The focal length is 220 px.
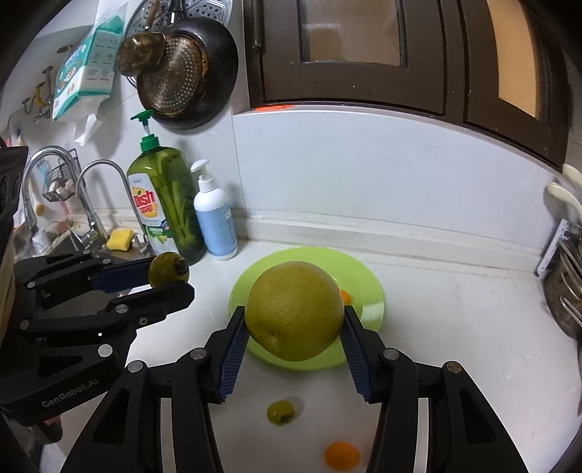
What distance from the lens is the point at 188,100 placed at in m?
0.276

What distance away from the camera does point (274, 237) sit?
444 millimetres

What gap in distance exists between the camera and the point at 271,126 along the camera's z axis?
1.057ft

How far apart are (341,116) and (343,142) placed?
0.042 m

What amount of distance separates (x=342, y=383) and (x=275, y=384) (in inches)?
3.10

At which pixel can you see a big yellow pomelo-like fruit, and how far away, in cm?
[295,309], 9.3 cm

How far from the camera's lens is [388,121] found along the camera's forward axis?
0.896ft

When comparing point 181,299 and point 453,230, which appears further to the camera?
point 453,230

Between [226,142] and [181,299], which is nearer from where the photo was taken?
[181,299]

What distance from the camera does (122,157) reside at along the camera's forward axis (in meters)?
0.418

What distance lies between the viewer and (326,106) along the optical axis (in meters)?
0.317

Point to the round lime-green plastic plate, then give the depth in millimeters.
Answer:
(367, 309), 290 millimeters

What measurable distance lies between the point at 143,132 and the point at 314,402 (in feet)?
1.904

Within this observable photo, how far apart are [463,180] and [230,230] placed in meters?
0.419

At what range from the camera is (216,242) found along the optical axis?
379 millimetres

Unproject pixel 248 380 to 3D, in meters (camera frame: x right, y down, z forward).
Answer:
(-0.054, 0.156, 0.234)

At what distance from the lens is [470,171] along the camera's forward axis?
0.896 feet

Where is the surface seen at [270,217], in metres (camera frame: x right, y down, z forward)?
(-0.047, -0.064, 0.436)

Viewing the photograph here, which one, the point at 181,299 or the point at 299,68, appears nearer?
the point at 181,299
